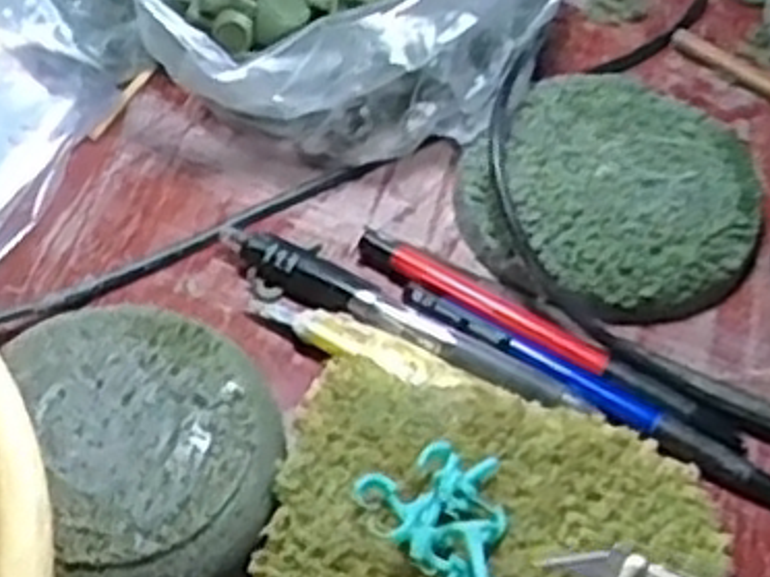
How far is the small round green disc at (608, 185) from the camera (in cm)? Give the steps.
Edges: (454, 198), (763, 198)
Real size ~ 11.4 cm
Apparent size = 763 - 454 = 309 px
Focal length ~ 1220 px
Distance from the camera = focal length * real size / apparent size = 1220 * 11.4 / 309 = 45.0 cm
